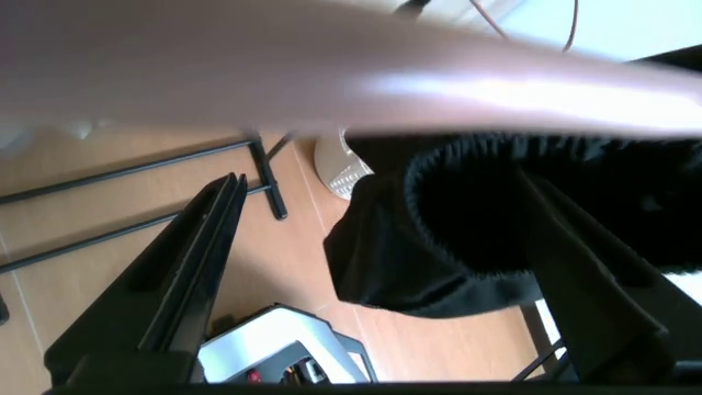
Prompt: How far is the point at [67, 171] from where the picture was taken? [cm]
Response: around 98.0 cm

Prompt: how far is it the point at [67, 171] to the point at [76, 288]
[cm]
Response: around 32.0 cm

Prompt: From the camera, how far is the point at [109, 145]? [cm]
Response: around 104.0 cm

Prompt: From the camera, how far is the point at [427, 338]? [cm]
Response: around 130.5 cm

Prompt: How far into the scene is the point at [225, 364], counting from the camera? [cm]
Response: around 77.3 cm

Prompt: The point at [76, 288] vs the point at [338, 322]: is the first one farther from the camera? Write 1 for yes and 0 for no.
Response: 0

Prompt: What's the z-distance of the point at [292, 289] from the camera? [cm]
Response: around 113.0 cm

